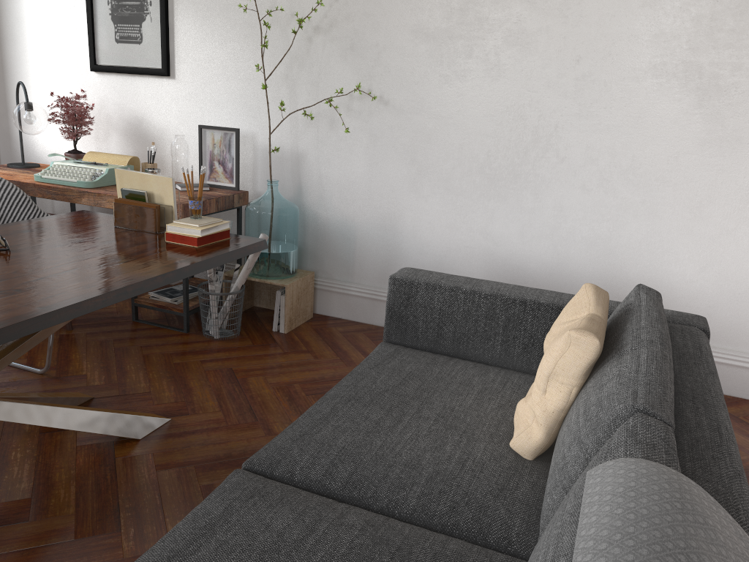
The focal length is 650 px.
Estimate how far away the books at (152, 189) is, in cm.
280.6
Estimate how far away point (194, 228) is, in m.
2.624
